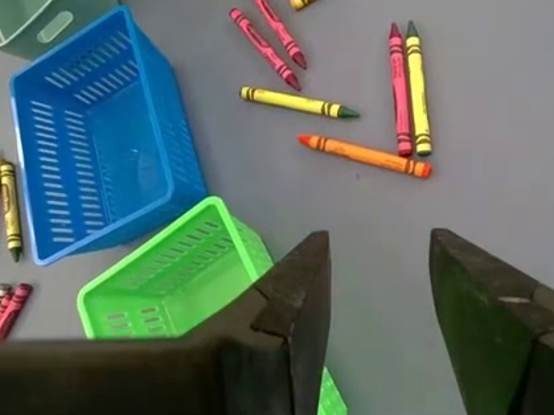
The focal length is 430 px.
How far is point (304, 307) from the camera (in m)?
0.070
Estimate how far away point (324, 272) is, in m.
0.087
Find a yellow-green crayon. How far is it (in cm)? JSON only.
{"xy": [255, 94], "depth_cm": 30.4}
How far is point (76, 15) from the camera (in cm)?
33.7
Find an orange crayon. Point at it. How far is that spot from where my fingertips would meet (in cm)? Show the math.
Where the fingertips would meet: pixel (380, 257), depth ~ 10.9 cm
Orange crayon: pixel (388, 160), depth ~ 26.4 cm
Ahead = object depth - fingertip depth = 26.4 - 10.9 = 15.5 cm
Right of the fingertips ~ 2.0 cm
Down from the fingertips ~ -3.3 cm
Total distance = sqrt(ahead**2 + right**2 + down**2) = sqrt(15.5**2 + 2.0**2 + (-3.3)**2) = 16.0 cm
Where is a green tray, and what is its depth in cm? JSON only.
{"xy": [183, 276], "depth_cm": 29.2}
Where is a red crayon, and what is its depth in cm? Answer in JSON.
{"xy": [262, 45], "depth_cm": 31.1}
